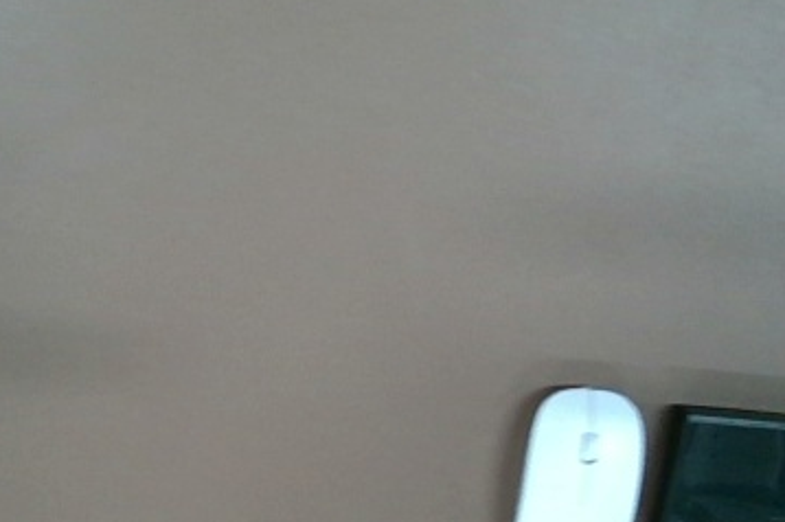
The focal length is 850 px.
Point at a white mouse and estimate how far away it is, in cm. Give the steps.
Location: (586, 452)
Edge pixels: (522, 479), (636, 498)
Apparent size = sqrt((636 - 522)**2 + (498 - 479)**2) = 116 px
True size ~ 5.9 cm
Distance from the camera = focal length * true size / apparent size = 850 * 5.9 / 116 = 43.2 cm
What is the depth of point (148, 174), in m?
0.408
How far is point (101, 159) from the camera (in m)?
0.406
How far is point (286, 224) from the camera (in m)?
0.415
